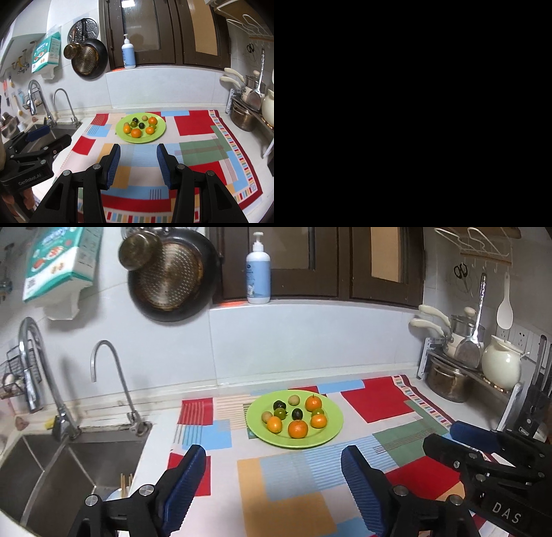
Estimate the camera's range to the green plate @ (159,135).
0.392 meters
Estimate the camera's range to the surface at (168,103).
0.546 meters
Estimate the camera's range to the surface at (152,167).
0.297 meters
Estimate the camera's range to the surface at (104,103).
0.584 meters
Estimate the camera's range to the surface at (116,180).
0.265 meters
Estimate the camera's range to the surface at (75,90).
0.552 meters
